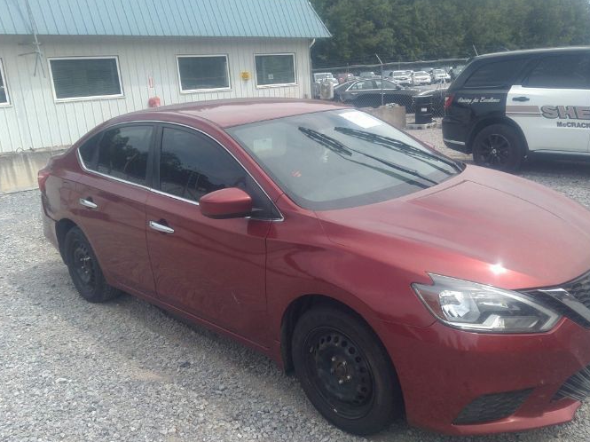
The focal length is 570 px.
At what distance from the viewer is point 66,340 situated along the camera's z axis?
175 inches

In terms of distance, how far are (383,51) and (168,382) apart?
5911cm

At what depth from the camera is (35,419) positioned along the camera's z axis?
3417 mm

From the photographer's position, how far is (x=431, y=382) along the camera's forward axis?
8.29 feet

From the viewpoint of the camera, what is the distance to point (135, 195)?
4.13 m

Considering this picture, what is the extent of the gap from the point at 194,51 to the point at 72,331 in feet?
36.5

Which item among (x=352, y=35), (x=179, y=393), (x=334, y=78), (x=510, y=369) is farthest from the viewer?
(x=352, y=35)

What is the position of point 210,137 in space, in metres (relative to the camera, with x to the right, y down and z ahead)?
(-0.53, -0.53, 3.67)

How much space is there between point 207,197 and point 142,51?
37.7 feet

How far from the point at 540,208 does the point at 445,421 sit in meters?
1.41

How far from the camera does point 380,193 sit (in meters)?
3.34

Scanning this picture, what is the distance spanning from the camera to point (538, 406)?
2550mm

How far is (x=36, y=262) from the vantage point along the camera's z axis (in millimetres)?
6503

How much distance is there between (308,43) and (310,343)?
49.6ft

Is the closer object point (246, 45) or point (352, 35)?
point (246, 45)

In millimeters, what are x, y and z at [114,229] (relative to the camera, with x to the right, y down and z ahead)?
(-1348, 66, 4354)

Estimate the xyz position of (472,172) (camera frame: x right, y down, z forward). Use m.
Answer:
(1.22, -0.33, 3.90)

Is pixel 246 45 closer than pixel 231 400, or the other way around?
pixel 231 400

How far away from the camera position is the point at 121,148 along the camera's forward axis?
14.7 feet

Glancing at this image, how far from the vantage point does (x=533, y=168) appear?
9.32m

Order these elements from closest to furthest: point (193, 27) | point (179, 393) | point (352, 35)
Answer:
point (179, 393), point (193, 27), point (352, 35)

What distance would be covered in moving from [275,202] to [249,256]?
0.34 metres

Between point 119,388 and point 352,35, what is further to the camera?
point 352,35
